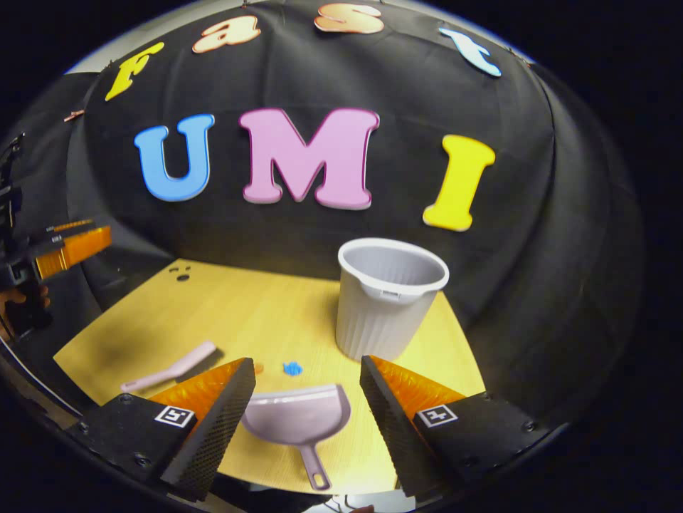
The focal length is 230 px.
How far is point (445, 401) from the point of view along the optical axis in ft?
0.256

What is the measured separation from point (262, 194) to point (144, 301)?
55.5cm

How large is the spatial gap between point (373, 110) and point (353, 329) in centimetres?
52.9

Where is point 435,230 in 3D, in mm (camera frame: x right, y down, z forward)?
(256, -79, 575)

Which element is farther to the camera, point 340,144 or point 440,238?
point 440,238

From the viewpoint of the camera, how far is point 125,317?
16.84 inches

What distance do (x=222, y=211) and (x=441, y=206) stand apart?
23.66 inches

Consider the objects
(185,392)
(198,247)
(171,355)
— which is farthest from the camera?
(198,247)

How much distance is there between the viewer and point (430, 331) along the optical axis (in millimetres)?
564

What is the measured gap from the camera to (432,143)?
445 millimetres

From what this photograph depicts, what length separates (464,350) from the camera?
493mm

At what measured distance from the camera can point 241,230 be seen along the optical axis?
62.1 centimetres

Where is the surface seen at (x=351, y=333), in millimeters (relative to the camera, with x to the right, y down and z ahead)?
(23, 172, 427)

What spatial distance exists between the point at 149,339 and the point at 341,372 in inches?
19.46

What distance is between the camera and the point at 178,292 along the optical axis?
59.9cm

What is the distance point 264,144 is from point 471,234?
60.2 centimetres

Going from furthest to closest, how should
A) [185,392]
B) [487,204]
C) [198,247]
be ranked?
1. [198,247]
2. [487,204]
3. [185,392]

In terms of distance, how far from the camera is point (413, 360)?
46.4 cm

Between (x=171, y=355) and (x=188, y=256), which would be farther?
(x=188, y=256)

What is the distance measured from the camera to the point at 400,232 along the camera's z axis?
0.590 metres

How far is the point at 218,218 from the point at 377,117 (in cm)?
53.6

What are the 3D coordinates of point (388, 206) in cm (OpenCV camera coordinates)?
(11.9, -13.9, 54.9)
